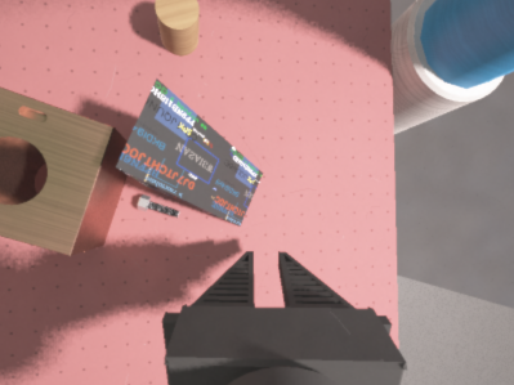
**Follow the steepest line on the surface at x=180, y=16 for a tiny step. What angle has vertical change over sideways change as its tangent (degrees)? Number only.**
0

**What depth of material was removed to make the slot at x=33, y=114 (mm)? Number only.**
5

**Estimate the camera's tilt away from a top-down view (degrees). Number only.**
13

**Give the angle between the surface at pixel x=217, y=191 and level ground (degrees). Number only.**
47

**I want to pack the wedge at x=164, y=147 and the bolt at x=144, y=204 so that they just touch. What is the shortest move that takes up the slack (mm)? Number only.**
5

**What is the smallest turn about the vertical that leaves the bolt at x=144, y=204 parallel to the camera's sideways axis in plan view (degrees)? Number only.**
19

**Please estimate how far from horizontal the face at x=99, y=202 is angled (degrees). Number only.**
90

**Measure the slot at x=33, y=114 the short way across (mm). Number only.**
5

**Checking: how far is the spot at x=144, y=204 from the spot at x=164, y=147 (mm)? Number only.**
61

